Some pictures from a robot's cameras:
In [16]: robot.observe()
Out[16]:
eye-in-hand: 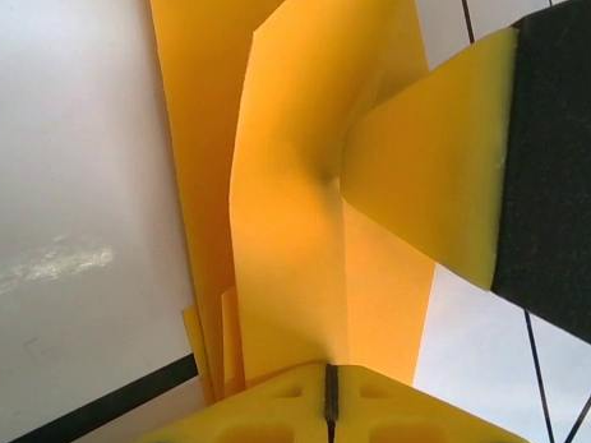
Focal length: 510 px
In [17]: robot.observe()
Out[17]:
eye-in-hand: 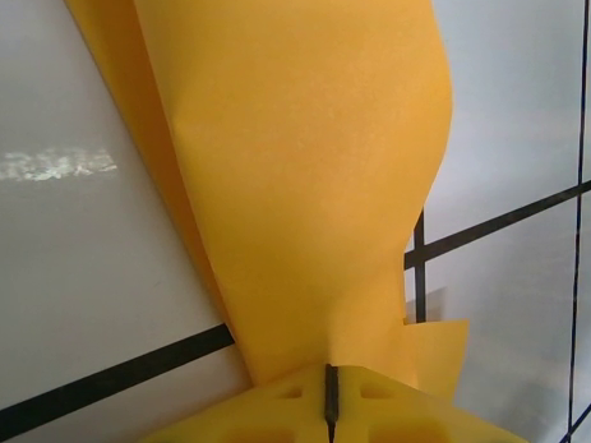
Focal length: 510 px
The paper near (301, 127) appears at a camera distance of 0.08 m.
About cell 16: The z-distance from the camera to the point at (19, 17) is 0.07 m.
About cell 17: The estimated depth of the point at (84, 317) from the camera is 0.07 m.
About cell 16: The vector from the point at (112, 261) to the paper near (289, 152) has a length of 0.04 m.
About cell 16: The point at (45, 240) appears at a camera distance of 0.07 m.
